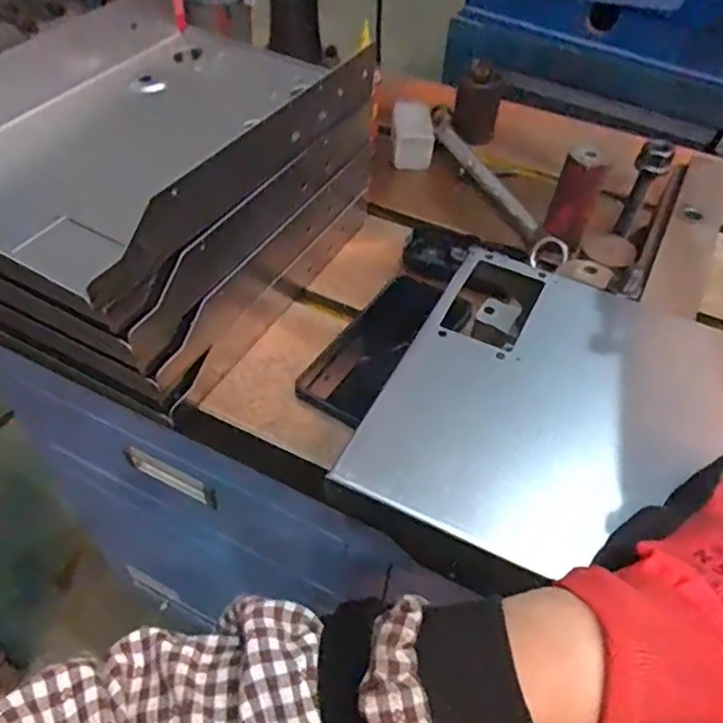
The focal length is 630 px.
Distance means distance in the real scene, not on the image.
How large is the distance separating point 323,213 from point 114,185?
0.221 m

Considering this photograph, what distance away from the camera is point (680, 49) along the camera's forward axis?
1100 mm

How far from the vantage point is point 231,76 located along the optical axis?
63.0 cm

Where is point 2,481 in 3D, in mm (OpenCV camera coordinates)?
(-790, 265, 1336)

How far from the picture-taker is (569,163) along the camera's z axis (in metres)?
0.587

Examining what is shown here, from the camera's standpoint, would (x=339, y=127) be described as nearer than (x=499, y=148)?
Yes

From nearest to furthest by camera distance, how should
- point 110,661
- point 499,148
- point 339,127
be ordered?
point 110,661 < point 339,127 < point 499,148

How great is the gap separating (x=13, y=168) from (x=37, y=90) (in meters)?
0.086

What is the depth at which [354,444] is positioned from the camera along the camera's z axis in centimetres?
31.7

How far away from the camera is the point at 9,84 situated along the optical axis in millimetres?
516

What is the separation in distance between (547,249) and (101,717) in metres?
0.522

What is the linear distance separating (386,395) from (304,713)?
0.541 feet

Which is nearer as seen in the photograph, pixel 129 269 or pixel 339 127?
pixel 129 269

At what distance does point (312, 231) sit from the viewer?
1.803ft

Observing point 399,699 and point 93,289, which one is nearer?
point 399,699

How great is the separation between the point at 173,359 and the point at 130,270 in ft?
0.281

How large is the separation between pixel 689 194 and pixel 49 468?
1243 millimetres

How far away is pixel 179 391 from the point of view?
0.460 meters

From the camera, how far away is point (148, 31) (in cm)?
59.1

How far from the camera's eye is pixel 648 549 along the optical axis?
10.03 inches

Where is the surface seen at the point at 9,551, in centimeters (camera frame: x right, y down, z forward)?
(-70.0, 37.8, 119.7)

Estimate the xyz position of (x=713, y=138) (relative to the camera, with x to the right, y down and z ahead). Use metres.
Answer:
(0.599, -0.377, 1.124)

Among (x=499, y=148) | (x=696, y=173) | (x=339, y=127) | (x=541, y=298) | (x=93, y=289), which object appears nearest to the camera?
(x=93, y=289)
